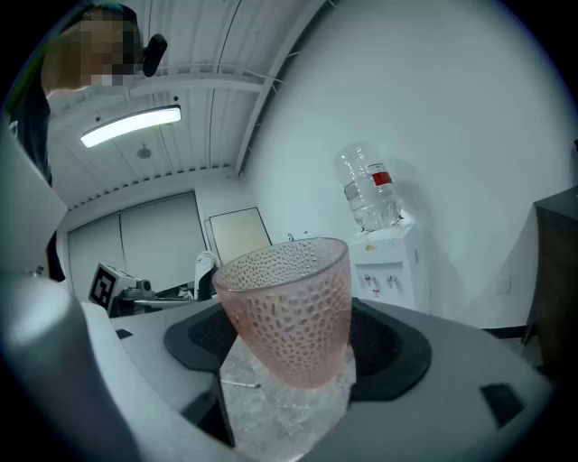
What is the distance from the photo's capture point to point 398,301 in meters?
0.523

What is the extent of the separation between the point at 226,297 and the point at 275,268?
5.2cm

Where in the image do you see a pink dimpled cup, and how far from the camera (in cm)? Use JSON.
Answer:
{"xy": [291, 306], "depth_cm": 4.9}

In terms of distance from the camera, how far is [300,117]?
1.126m

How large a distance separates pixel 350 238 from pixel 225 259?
177.1 cm

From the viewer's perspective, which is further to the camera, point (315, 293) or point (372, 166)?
point (372, 166)

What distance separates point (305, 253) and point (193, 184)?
289.3 centimetres

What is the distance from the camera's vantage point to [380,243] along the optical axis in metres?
0.553

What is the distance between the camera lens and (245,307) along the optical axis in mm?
51

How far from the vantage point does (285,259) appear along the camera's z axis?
4.17 inches

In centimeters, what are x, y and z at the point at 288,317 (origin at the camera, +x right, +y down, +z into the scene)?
(-0.1, 3.5, 4.9)

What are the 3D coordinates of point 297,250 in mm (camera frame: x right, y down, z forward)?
(6, 16, 106)

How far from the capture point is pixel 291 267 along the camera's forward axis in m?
0.105

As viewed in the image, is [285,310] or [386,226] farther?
[386,226]

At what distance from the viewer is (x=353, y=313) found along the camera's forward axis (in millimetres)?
67

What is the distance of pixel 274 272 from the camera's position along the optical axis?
104 mm

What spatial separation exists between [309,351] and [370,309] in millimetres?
37

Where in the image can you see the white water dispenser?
[386, 266]

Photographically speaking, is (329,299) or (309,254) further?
(309,254)
